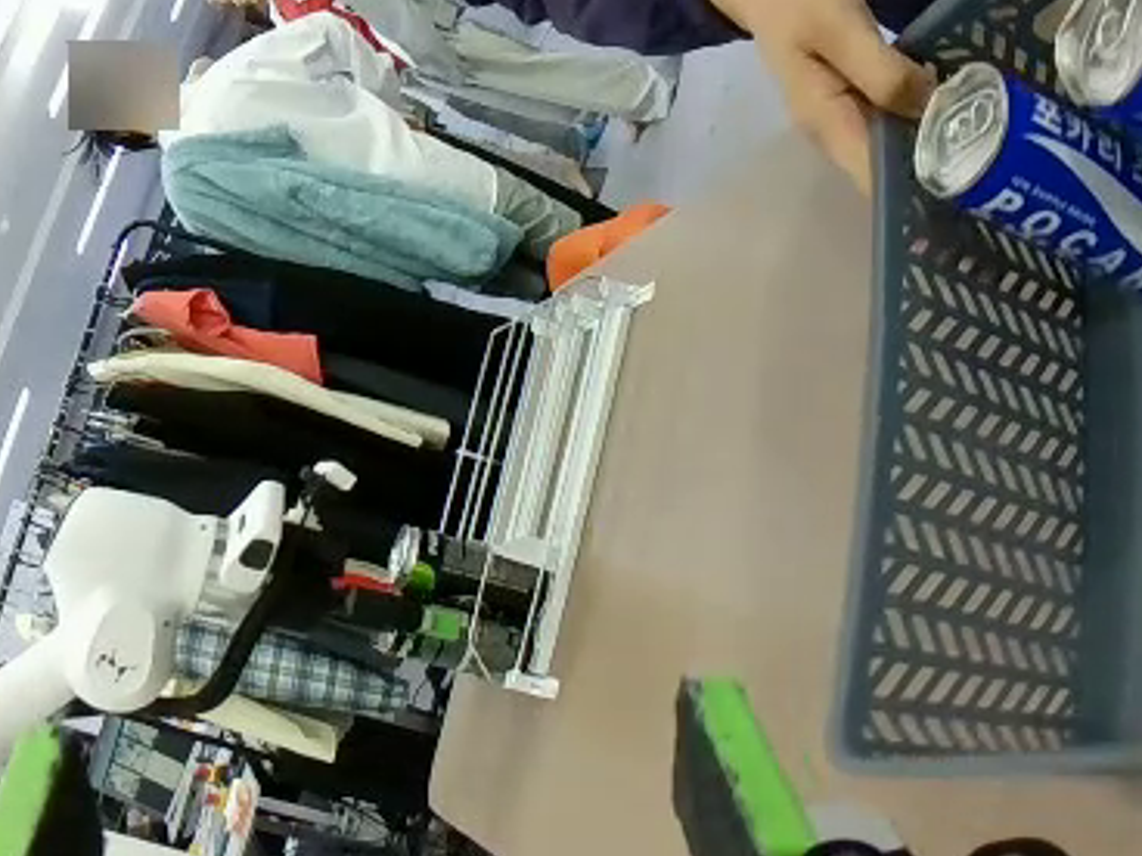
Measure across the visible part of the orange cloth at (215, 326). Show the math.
Physical size ≈ 34.5 cm
Edge pixels: (144, 295), (320, 374)
Apparent size = sqrt((320 - 144)^2 + (374 - 295)^2) = 193 px
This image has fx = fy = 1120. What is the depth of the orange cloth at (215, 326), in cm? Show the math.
Depth = focal length * physical size / apparent size = 1120 * 34.5 / 193 = 200.2 cm
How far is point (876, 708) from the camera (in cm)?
37.0
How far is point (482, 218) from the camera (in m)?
2.253
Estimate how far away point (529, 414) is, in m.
1.240
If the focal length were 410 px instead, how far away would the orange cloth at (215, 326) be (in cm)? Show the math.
Depth = focal length * physical size / apparent size = 410 * 34.5 / 193 = 73.3 cm
